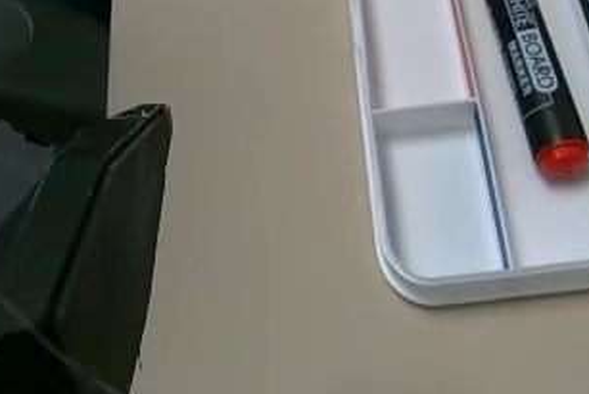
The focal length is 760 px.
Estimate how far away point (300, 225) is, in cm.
24.6
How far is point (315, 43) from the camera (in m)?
0.288
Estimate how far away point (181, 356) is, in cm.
22.5
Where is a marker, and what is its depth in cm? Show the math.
Position in the image: (530, 60)
Opposite edges: (501, 44), (545, 29)
Size in the image = sqrt((545 - 501)^2 + (44 - 29)^2) = 46 px
Physical size ≈ 1.6 cm
Depth = focal length * physical size / size in the image = 760 * 1.6 / 46 = 26.4 cm
